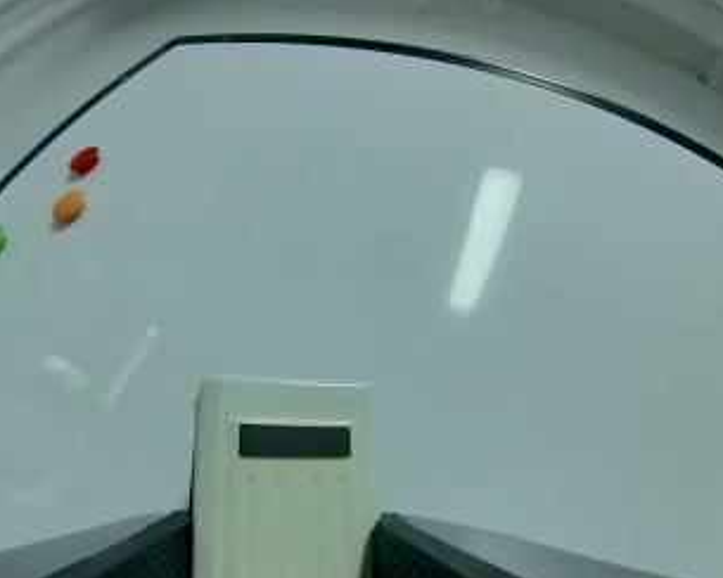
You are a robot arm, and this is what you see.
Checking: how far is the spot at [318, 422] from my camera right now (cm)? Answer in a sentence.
It's 9.3 centimetres away.

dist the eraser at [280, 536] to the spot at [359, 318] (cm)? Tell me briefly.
Straight line: 10.3 centimetres.

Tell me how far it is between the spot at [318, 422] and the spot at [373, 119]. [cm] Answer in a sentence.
I'd say 22.7 centimetres.

